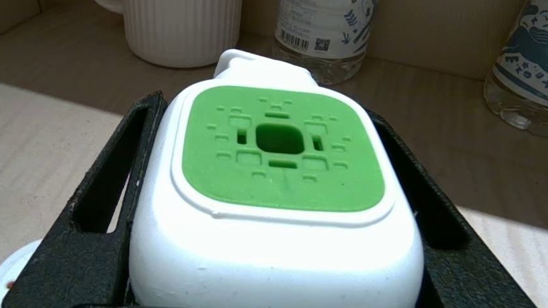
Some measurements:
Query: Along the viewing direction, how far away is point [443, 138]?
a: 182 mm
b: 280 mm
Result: b: 280 mm
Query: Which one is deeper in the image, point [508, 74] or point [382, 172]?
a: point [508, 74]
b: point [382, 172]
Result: a: point [508, 74]
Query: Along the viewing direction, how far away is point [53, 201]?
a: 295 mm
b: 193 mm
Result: b: 193 mm
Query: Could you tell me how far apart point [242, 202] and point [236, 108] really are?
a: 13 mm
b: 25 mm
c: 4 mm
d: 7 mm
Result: b: 25 mm
